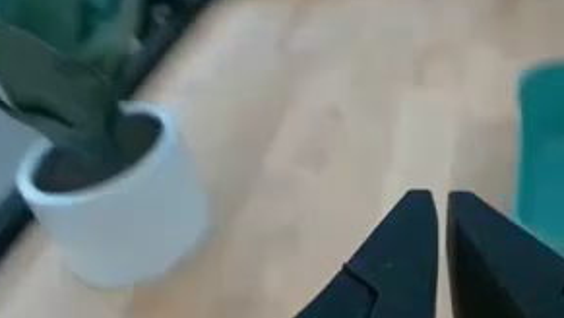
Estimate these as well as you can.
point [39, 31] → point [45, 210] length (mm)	101
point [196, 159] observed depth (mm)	499
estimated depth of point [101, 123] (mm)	380
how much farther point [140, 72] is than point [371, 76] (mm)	92
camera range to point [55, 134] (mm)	375
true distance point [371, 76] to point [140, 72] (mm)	227
